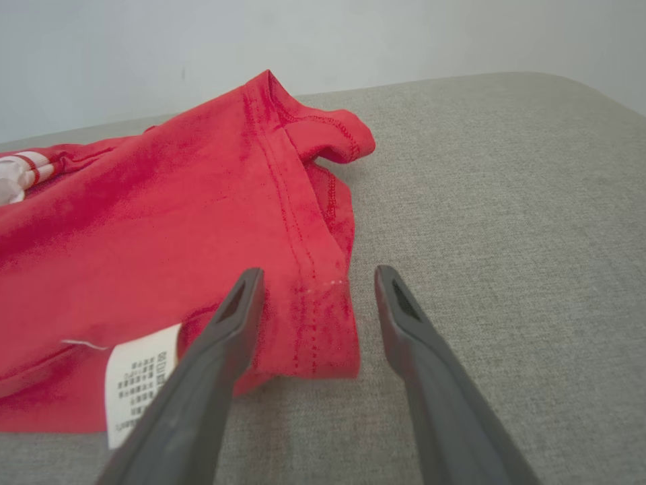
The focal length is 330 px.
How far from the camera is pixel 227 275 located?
0.15 m

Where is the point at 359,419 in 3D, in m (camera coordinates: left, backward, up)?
(-0.013, -0.115, -0.064)

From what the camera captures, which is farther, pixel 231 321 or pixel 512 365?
pixel 512 365

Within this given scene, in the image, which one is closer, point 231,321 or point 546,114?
point 231,321

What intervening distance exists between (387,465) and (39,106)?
703 millimetres

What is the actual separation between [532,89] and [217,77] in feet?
1.43

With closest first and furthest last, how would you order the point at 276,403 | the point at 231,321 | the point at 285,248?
the point at 231,321
the point at 276,403
the point at 285,248

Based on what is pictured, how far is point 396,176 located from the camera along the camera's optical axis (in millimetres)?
220

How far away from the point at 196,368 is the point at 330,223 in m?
0.12

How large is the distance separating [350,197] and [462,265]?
0.08m

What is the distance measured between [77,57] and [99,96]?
5.7 cm

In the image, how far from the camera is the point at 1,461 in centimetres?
11.4

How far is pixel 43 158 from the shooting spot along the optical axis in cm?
24.2

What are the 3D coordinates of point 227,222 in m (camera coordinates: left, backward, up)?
(0.051, -0.182, 0.011)

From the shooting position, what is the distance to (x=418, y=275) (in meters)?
0.16

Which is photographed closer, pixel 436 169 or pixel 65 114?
pixel 436 169

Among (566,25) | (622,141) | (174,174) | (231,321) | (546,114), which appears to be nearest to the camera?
(231,321)

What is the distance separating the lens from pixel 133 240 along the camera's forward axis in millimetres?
182

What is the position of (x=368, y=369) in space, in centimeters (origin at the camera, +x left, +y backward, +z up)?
(-1.8, -12.6, -5.0)

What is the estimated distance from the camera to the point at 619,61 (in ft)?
1.74

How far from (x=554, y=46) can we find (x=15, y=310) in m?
0.72

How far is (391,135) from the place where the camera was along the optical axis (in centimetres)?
26.3

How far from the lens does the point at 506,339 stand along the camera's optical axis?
0.13m
